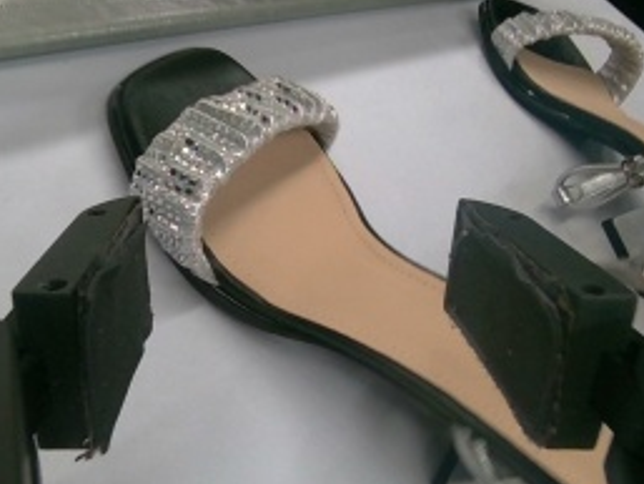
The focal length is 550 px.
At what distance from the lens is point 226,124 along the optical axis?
0.186 metres

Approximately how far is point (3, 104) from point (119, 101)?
0.043 metres

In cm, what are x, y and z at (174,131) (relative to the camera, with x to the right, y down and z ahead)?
(-5.2, -3.8, 18.6)

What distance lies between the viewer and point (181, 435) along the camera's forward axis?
161 mm

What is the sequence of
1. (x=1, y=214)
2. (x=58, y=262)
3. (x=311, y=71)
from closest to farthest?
(x=58, y=262) < (x=1, y=214) < (x=311, y=71)

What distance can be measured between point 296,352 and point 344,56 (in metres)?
0.190

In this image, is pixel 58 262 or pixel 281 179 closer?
pixel 58 262

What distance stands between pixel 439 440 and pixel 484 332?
11.7 centimetres

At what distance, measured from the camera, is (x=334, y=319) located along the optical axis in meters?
0.187

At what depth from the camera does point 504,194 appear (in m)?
0.306

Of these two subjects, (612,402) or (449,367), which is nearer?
(612,402)

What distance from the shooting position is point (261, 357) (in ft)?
0.616

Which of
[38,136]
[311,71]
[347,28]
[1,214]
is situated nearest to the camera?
[1,214]

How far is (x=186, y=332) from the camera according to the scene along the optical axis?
0.181 metres

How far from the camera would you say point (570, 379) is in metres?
0.081

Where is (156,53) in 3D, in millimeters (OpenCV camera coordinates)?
(-79, -89, 250)

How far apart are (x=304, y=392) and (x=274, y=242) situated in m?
0.054

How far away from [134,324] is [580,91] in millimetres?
366

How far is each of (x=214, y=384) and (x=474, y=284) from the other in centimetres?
10.3

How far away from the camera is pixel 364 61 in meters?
0.322

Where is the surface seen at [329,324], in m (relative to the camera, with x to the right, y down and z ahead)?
(0.002, 0.028, 0.185)

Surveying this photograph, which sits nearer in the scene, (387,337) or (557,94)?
(387,337)

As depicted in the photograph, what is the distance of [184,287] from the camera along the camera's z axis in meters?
0.190
